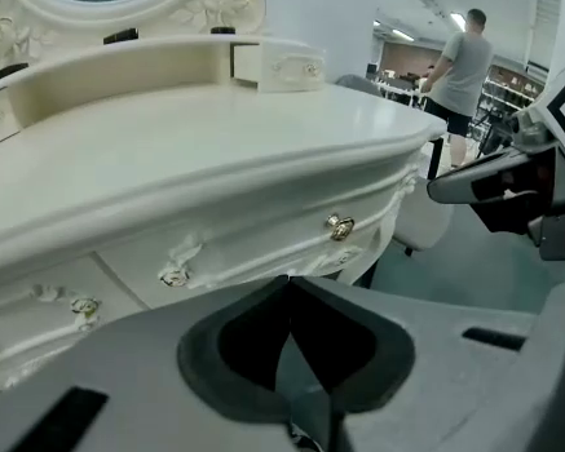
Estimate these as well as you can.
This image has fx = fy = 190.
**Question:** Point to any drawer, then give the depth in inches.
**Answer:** (255, 243), 6.5 in

